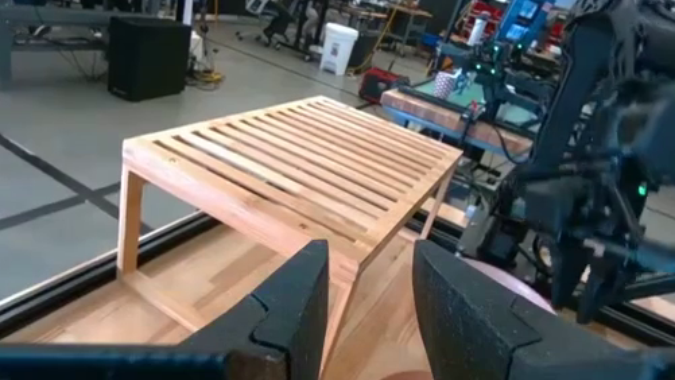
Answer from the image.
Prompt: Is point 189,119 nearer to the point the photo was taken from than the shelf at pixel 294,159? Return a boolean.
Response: false

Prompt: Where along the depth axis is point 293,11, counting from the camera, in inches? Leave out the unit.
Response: 209.9

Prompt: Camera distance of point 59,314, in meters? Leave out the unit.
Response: 0.417

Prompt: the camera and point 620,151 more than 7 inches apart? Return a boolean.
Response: true

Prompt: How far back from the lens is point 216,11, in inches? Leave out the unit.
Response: 192.3

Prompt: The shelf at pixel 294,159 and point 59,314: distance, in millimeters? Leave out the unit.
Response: 273

